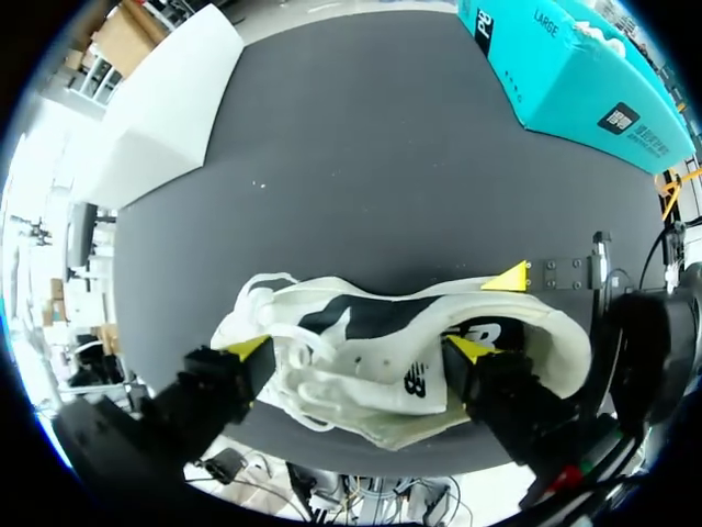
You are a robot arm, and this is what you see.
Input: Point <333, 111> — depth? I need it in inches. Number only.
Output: 8.7
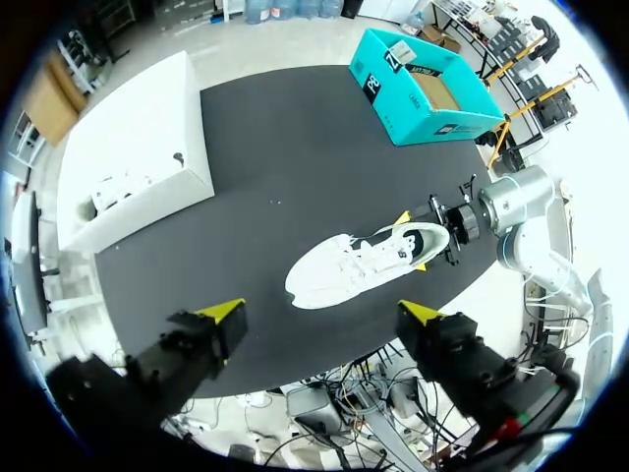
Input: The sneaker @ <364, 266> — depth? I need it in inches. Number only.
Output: 11.9
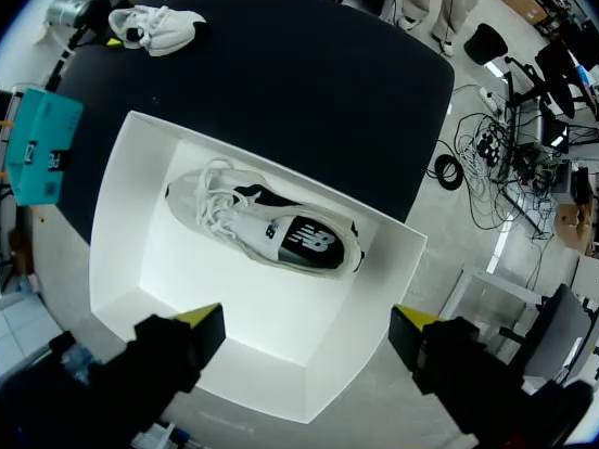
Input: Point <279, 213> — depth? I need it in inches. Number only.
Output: 9.8
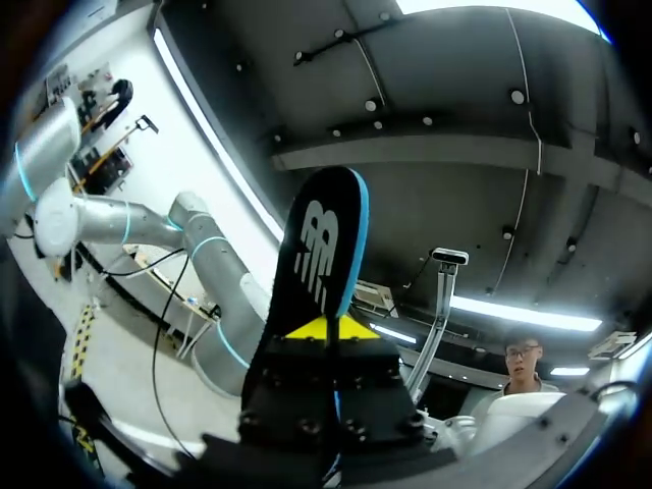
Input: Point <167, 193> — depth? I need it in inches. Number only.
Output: 87.0
